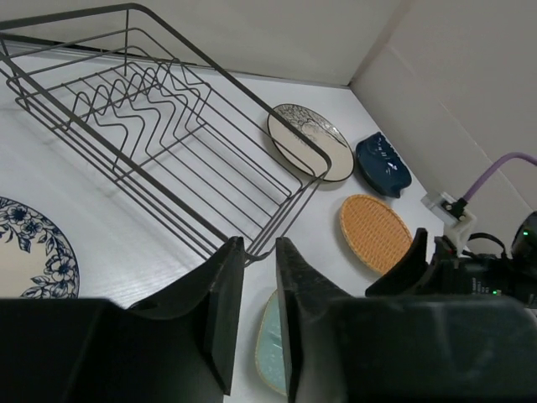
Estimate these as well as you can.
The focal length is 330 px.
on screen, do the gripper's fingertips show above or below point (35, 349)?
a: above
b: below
a
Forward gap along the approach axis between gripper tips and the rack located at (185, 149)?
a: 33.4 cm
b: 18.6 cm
a
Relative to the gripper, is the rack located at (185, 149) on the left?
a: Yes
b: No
a
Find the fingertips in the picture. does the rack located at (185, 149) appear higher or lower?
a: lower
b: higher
b
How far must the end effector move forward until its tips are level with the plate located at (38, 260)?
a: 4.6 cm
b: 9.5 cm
b
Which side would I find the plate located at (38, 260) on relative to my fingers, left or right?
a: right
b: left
b
